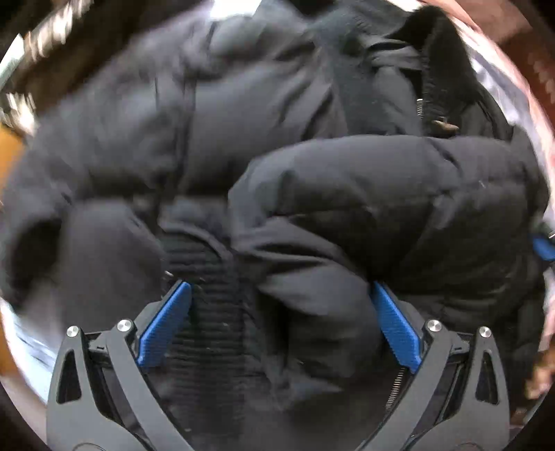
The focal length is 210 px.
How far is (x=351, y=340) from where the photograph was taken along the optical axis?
89mm

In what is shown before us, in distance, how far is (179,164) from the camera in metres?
0.141

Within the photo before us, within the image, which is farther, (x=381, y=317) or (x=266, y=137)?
(x=266, y=137)

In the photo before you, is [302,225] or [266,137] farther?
[266,137]

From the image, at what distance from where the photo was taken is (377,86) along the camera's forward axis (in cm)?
17.8

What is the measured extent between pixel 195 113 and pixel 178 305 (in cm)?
13.7

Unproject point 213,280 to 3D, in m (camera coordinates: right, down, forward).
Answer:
(-0.040, 0.036, 0.124)

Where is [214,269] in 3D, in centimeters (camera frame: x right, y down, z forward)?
(-4.0, 3.0, 12.6)

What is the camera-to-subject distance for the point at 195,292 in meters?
0.121

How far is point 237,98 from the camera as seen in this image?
5.63 inches

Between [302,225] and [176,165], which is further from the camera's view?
[176,165]

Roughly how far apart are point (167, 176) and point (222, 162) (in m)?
0.044

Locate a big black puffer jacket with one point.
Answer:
[312,180]

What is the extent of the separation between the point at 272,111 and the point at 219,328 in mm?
154

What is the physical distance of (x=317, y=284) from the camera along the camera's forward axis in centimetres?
9.2

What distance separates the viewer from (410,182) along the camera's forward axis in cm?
8.7

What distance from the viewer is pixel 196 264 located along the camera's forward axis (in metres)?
0.126

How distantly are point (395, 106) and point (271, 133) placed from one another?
0.142 metres
